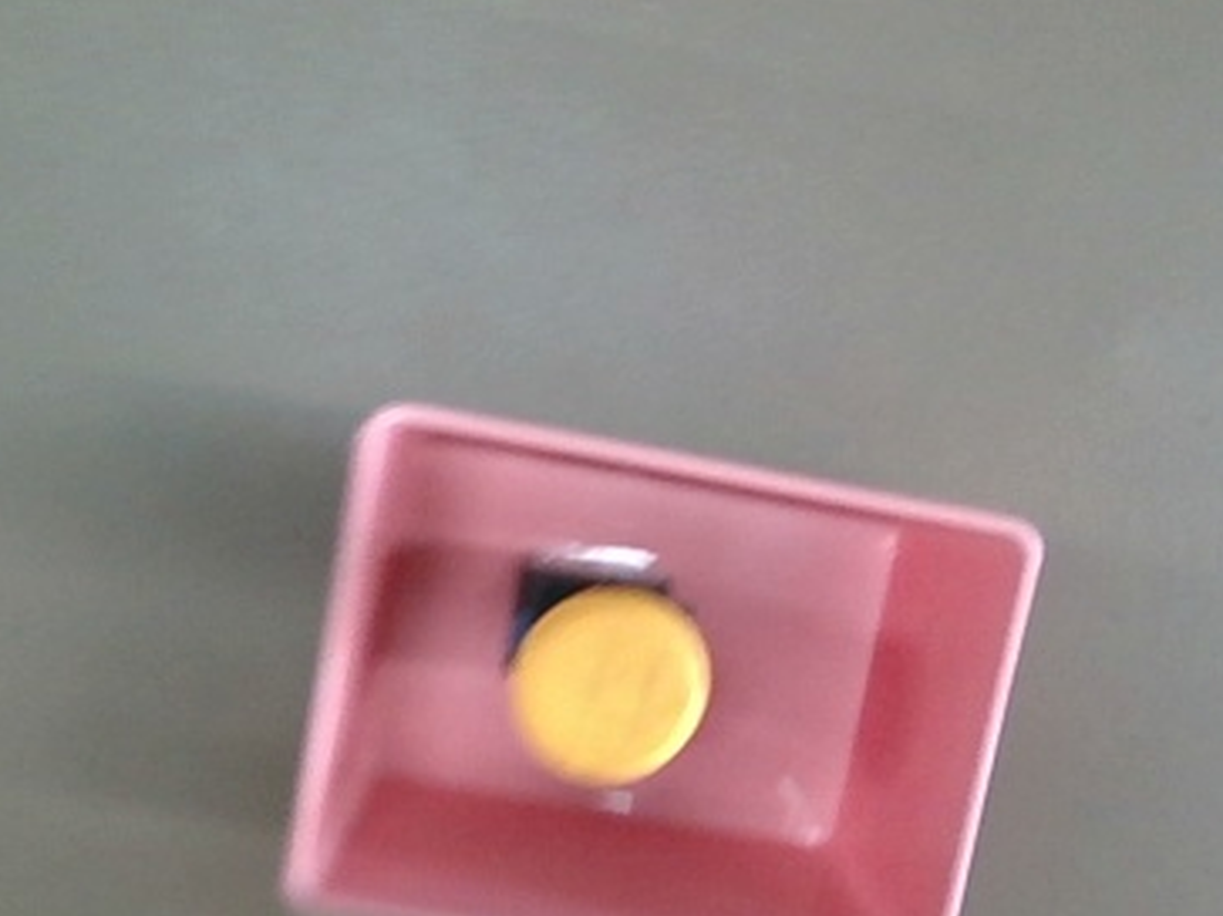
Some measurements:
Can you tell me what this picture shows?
A slightly blurry view from above of a pink open-topped container with a round yellow-topped object and something dark inside it, on a grey surface.

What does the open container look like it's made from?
It looks like it is made of smooth plastic.

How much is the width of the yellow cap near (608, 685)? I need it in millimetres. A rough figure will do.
40 millimetres.

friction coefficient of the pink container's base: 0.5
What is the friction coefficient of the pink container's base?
It is 0.5.

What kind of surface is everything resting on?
It is a plain, greyish surface with nothing else on it in view.

